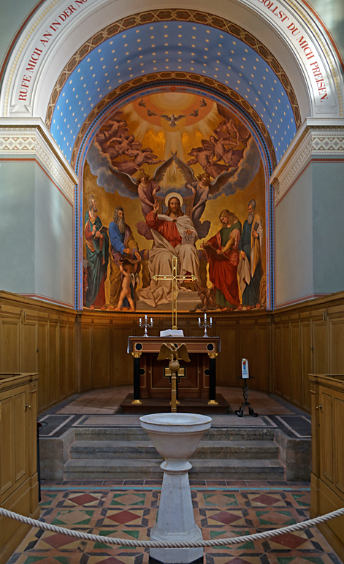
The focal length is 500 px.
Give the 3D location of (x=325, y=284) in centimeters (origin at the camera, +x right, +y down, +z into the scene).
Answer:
(266, 4, 869)

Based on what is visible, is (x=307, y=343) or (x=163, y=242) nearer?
(x=307, y=343)

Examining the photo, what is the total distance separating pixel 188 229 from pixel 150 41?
495 centimetres

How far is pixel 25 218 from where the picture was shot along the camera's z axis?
28.7 ft

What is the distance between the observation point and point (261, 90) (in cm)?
1109

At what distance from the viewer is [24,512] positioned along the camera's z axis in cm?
511

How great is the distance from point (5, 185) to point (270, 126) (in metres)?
6.22

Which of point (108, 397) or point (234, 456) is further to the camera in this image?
point (108, 397)

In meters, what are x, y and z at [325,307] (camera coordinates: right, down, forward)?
(2.50, 0.42, 8.17)

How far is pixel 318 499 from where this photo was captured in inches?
207

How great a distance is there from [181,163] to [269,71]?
4045 millimetres

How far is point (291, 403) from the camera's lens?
1003 cm

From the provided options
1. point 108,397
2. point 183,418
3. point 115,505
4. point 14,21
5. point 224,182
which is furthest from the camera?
point 224,182

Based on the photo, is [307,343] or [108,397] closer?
[307,343]

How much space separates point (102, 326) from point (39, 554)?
329 inches

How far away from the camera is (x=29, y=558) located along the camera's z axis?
177 inches

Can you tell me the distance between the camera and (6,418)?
471 centimetres

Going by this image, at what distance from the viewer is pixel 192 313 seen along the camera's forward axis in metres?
13.4

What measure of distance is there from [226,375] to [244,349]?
89 cm

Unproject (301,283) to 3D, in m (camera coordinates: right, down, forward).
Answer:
(2.46, 0.03, 9.53)

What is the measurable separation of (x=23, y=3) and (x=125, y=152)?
5.01 m

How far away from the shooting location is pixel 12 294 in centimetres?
773

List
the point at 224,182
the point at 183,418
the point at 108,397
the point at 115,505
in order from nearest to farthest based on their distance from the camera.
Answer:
1. the point at 183,418
2. the point at 115,505
3. the point at 108,397
4. the point at 224,182
